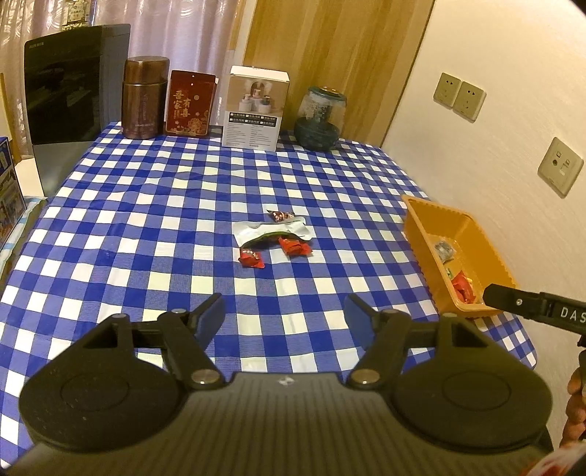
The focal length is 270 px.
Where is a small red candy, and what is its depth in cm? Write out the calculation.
Pixel: (249, 258)
Edges: (239, 257), (262, 259)
Size in the image = √((262 − 239)² + (259 − 257)²) = 23 px
Actual size ≈ 3.1 cm
Depth = focal length × actual size / size in the image = 270 × 3.1 / 23 = 36.4 cm
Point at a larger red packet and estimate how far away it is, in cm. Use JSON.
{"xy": [192, 91], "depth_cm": 54.6}
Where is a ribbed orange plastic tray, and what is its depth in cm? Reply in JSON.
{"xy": [430, 222], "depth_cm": 52.3}
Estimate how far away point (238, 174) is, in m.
0.542
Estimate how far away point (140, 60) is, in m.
0.461
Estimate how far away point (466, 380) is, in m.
0.050
